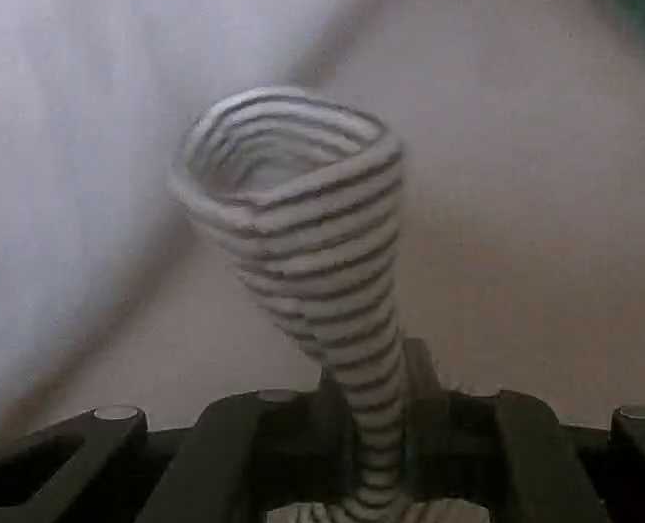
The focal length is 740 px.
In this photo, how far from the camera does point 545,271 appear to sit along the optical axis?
452 millimetres

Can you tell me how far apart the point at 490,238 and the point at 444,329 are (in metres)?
0.094

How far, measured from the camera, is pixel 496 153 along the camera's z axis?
1.695 ft

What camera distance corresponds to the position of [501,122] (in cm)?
55.1

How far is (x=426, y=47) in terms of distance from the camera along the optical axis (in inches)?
22.67

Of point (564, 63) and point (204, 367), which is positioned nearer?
point (204, 367)

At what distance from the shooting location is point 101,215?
253mm

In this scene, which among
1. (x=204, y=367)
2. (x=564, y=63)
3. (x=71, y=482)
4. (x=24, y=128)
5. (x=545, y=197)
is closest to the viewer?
(x=71, y=482)

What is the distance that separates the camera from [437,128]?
1.651ft

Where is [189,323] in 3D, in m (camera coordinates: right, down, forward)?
(-0.057, 0.027, 0.313)

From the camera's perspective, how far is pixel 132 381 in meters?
0.283

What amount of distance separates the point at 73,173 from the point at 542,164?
0.395m

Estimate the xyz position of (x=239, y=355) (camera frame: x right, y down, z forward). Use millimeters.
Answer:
(-36, 41, 315)

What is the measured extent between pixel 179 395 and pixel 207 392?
0.50 inches

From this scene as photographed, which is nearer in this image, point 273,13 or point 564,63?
point 273,13

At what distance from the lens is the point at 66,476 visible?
0.266 feet

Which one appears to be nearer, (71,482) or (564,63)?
(71,482)

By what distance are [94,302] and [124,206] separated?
3.8cm

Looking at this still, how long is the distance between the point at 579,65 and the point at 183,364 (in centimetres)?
57.0

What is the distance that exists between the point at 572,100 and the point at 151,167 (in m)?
0.479

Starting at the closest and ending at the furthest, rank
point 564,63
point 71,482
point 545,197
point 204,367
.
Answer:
point 71,482 → point 204,367 → point 545,197 → point 564,63

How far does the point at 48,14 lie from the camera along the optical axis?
0.228m

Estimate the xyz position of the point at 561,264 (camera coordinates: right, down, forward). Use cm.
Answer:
(15.6, 0.4, 46.4)
